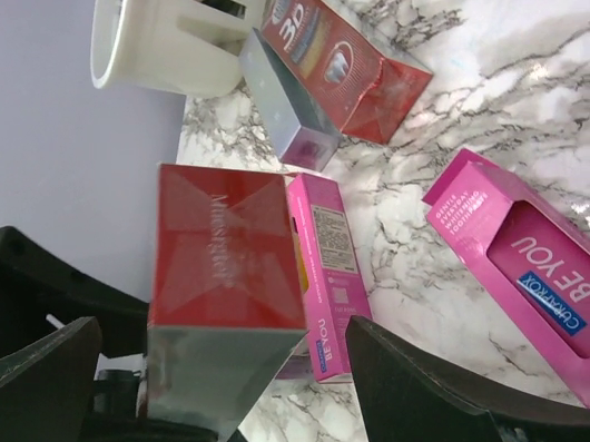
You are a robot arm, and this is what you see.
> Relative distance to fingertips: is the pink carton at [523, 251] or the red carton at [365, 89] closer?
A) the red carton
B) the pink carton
B
